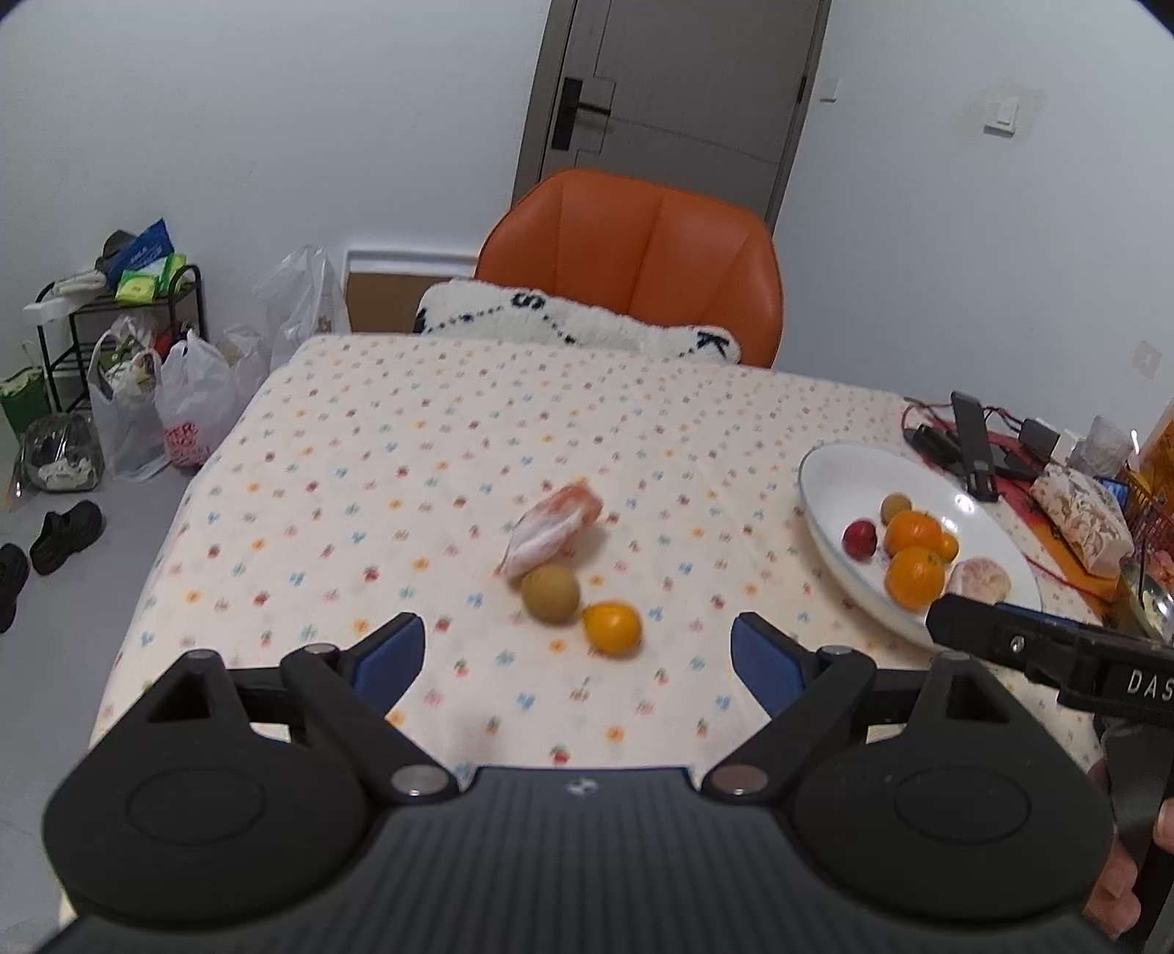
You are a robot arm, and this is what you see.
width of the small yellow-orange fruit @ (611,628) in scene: 3 centimeters
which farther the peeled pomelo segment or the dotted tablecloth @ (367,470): The dotted tablecloth
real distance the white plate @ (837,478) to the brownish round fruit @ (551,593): 25 centimeters
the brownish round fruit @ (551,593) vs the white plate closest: The brownish round fruit
